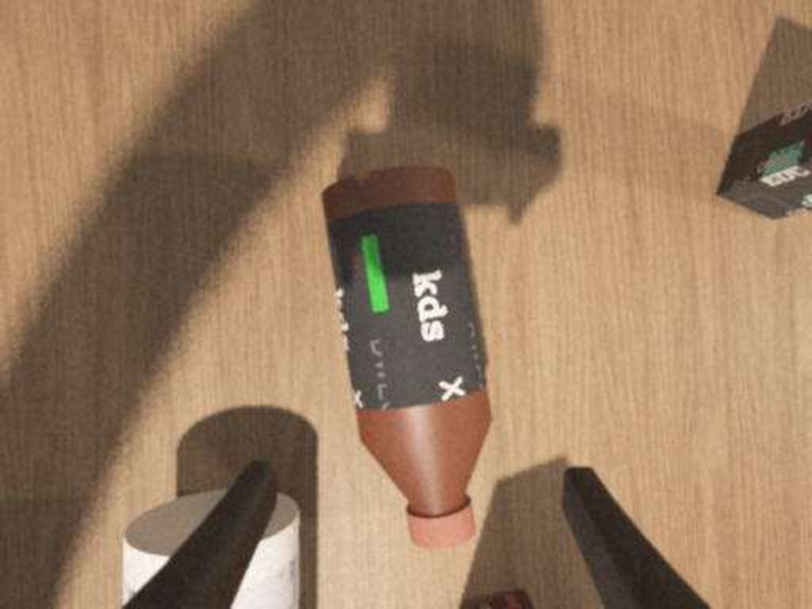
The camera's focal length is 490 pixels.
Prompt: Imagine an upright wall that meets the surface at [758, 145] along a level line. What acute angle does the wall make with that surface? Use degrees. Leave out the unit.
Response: 0

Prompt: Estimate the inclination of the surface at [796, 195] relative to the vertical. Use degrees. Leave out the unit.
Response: 0

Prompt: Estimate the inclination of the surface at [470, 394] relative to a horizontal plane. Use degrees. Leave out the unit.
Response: 39

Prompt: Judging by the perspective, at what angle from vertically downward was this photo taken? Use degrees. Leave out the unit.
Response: 3

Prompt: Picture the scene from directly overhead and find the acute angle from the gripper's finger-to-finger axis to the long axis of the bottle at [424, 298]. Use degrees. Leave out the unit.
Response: 80

